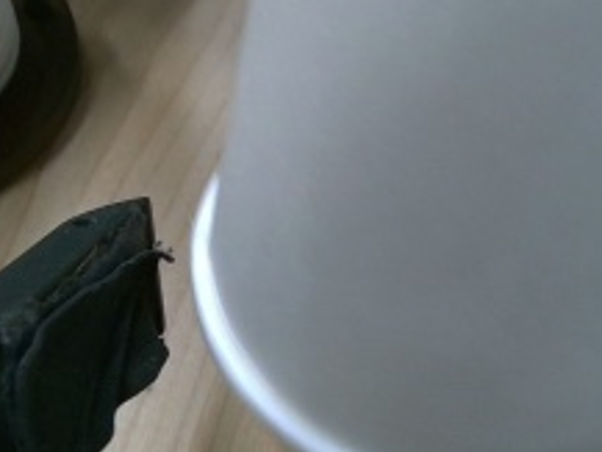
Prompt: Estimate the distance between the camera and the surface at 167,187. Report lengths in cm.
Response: 18.5 cm

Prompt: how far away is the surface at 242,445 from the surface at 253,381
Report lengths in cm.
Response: 9.3 cm

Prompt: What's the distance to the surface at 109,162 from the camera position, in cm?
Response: 18.6 cm

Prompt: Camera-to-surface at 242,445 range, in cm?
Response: 15.6 cm

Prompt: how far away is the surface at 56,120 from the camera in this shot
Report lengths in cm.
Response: 18.1 cm

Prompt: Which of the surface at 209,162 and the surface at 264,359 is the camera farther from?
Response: the surface at 209,162

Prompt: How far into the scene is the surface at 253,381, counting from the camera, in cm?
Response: 7.1 cm

